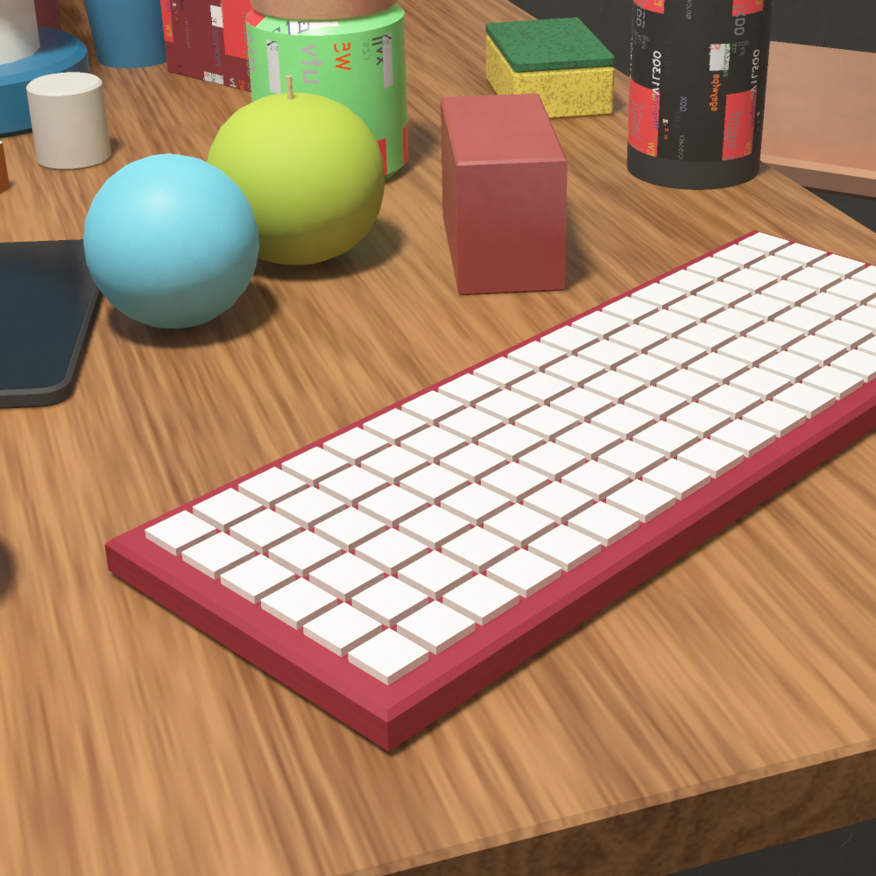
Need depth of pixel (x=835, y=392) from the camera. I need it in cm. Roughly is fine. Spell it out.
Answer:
fifty-eight centimetres
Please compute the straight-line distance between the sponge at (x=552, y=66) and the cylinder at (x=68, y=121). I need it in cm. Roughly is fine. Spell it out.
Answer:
twenty-seven centimetres
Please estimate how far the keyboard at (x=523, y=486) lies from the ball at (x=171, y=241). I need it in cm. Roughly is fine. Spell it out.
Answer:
twenty centimetres
